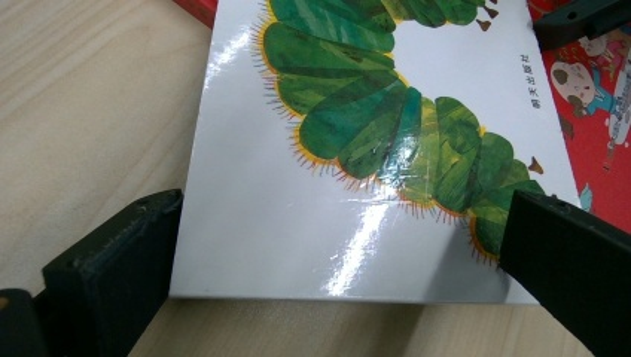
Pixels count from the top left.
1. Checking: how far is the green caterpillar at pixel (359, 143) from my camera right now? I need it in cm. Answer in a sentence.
The camera is separated from the green caterpillar at pixel (359, 143) by 9cm.
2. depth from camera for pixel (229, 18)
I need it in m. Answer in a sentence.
From the viewpoint of this photo, pixel (229, 18) is 0.10m away.
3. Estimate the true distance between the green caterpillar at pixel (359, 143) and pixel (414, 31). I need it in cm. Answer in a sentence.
In the real scene, the green caterpillar at pixel (359, 143) and pixel (414, 31) are separated by 5cm, point to point.
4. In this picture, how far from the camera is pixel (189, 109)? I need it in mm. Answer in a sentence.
In this image, the depth of pixel (189, 109) is roughly 114mm.
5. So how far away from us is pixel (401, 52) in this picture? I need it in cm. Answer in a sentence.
In camera coordinates, pixel (401, 52) has a depth of 10cm.
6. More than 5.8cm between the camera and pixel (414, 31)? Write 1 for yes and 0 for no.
1
